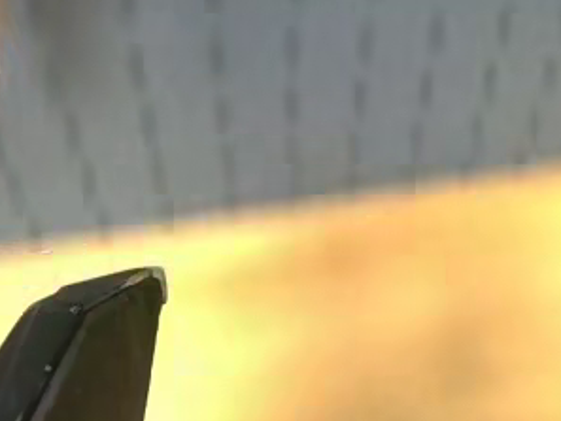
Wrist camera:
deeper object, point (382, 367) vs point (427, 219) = point (427, 219)
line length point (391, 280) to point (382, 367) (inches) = 1.4
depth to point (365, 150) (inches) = 11.0
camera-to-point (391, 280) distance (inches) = 10.8
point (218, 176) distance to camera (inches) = 10.9
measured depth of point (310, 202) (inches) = 11.6
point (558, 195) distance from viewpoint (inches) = 11.7
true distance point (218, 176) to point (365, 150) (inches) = 2.2
